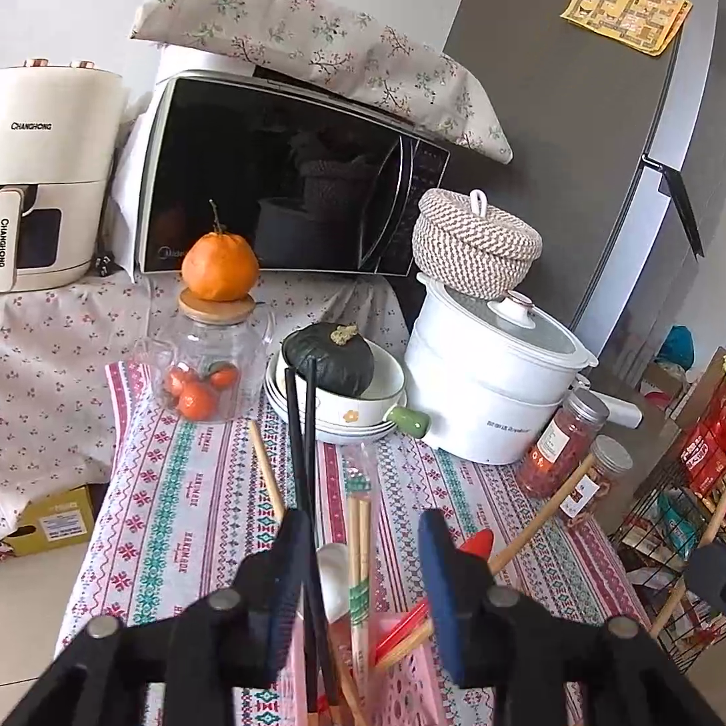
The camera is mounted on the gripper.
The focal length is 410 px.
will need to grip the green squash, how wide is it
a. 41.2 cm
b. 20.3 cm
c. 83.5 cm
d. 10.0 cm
d. 10.0 cm
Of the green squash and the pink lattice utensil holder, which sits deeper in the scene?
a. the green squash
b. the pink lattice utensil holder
a. the green squash
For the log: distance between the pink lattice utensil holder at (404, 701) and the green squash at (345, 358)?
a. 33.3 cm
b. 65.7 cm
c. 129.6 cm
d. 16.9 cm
a. 33.3 cm
